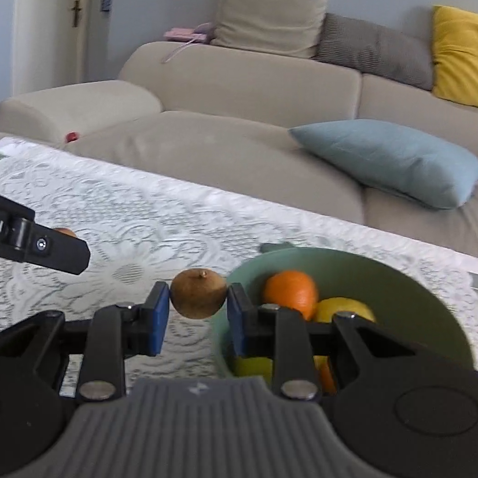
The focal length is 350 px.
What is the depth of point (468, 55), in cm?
92.1
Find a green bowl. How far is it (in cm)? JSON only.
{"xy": [402, 305], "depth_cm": 25.1}
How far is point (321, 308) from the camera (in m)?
0.257
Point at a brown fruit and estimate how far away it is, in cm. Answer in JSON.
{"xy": [198, 290], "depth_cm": 13.6}
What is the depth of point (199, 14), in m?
1.387
